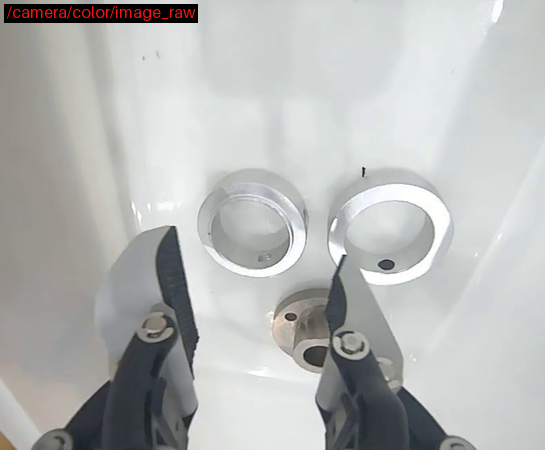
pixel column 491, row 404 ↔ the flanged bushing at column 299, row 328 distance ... 15.2 cm.
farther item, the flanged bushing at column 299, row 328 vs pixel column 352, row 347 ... The flanged bushing at column 299, row 328.
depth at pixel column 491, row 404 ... 21.2 cm.
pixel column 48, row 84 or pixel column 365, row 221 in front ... Pixel column 48, row 84.
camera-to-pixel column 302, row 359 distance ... 17.4 cm.
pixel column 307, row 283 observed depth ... 17.7 cm.
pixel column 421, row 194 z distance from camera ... 12.9 cm.
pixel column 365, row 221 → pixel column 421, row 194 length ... 3.0 cm.
